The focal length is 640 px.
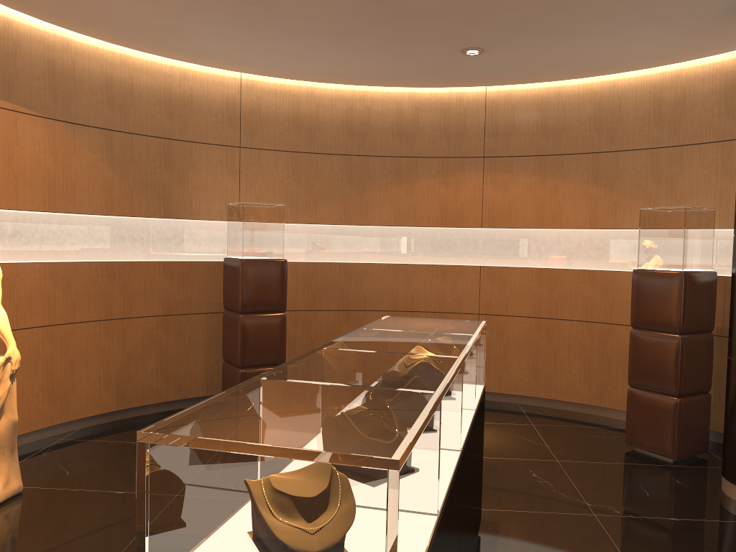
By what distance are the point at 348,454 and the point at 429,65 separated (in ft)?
16.9

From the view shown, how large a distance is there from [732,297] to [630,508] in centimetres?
159

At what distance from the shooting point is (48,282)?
5147 mm

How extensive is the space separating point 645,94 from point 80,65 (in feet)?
16.5

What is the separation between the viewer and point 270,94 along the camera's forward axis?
653cm

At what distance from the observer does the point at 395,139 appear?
6.84 m

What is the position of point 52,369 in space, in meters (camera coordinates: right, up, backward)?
(-2.58, -0.77, -5.22)

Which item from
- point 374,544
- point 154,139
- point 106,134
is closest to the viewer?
point 374,544

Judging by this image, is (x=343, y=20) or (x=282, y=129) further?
(x=282, y=129)

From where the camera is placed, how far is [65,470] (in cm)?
453

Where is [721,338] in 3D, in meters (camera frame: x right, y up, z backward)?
(3.02, -0.53, -5.46)

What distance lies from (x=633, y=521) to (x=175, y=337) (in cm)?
423

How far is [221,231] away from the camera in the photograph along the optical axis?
636 cm

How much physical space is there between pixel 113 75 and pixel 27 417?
9.71 ft

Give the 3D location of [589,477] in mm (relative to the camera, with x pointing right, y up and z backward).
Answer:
(1601, -1461, -4619)

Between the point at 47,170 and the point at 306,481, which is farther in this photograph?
the point at 47,170

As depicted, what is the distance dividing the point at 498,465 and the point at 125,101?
441cm

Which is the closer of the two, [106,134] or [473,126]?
[106,134]

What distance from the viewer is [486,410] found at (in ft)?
21.1

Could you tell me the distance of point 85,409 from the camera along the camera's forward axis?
18.0 ft

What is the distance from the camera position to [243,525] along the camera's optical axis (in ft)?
4.48

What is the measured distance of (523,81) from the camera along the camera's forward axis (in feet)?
20.9

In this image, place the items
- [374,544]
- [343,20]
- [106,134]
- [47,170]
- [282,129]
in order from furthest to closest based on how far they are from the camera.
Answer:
[282,129]
[106,134]
[47,170]
[343,20]
[374,544]
